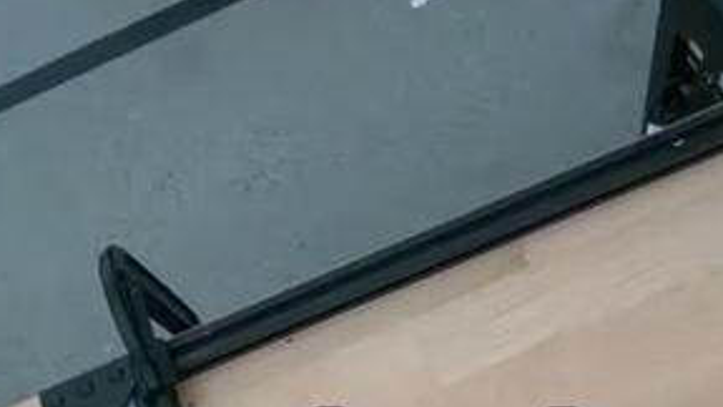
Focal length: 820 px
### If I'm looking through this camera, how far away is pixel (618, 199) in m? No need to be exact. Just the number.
0.5

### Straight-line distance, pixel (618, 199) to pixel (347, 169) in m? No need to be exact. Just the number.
1.1

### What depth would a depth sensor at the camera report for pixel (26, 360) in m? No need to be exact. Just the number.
1.6

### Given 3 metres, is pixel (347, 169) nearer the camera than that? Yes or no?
Yes.

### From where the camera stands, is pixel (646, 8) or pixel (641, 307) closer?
pixel (641, 307)

